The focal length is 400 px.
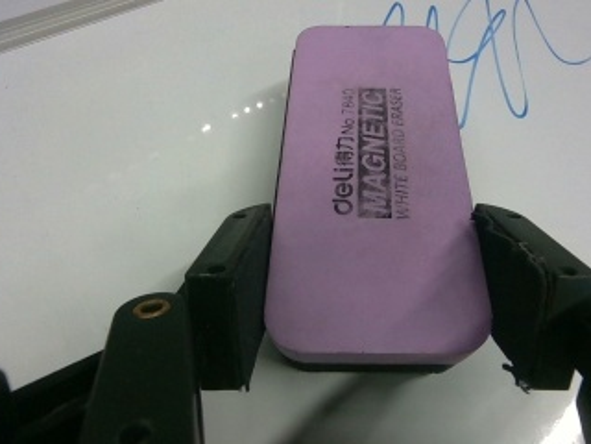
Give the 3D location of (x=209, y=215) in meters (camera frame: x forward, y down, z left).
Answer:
(0.135, -0.002, 0.028)

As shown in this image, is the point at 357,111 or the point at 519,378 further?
the point at 357,111

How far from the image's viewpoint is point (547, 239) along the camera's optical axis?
0.07 metres

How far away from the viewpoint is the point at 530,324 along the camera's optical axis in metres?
0.07

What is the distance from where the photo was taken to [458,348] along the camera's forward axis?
0.243 feet

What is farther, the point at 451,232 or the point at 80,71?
the point at 80,71

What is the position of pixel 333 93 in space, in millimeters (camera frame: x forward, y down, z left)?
(107, -35, -10)

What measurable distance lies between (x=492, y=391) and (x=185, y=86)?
15.3cm

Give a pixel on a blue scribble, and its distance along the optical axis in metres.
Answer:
(486,56), 0.180 metres

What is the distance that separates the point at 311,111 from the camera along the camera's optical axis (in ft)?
0.34

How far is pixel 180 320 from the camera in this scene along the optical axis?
0.211 feet

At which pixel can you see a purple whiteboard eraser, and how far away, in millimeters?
(372, 185), 91 millimeters

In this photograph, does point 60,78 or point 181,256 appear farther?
point 60,78

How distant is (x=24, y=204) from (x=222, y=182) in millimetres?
62

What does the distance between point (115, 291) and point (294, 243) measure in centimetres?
6.5

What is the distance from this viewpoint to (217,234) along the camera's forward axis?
84 millimetres

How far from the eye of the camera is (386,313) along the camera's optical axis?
7.8 centimetres

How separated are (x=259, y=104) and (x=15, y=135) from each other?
86mm

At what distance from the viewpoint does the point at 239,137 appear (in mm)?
152
